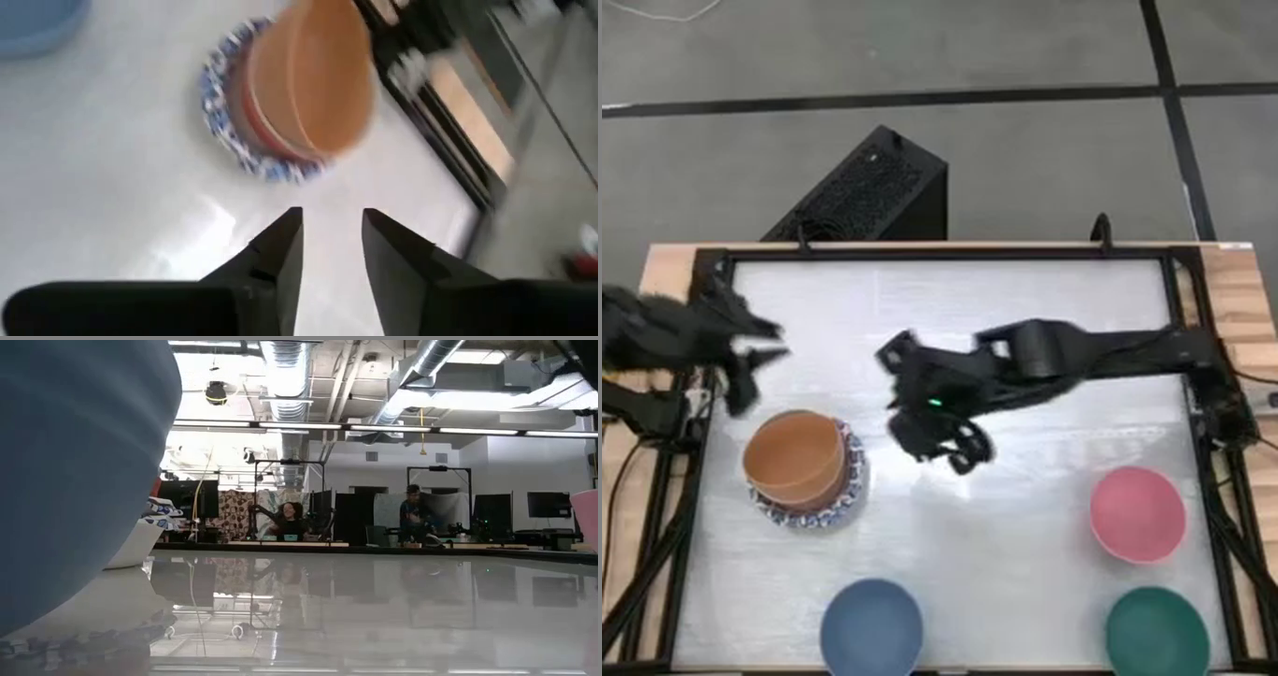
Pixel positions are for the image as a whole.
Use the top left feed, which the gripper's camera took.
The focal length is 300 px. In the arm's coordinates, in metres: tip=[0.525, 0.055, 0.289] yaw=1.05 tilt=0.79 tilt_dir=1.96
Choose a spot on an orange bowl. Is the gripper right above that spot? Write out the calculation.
Orange bowl: pixel (313, 79)
Spot straight below the gripper: (179, 234)
Gap right in the image: about 0.101 m
Gap up in the image: about 0.166 m
Image right, in the arm's axes = (cos(yaw), sin(yaw)) = (cos(1.05), sin(1.05)) = (0.498, 0.867)
Image up, in the arm's axes = (-sin(yaw), cos(yaw)) = (-0.867, 0.498)
Move = gap right * image right + gap up * image up = 0.101 * (0.498, 0.867) + 0.166 * (-0.867, 0.498) = (-0.094, 0.170) m
New position = tip + move = (0.525, 0.055) + (-0.094, 0.170) = (0.431, 0.225) m
Distance to move = sqrt((-0.094)^2 + 0.170^2) = 0.194 m
Lined up (within 0.02 m)? 0.194 >= 0.02, so no
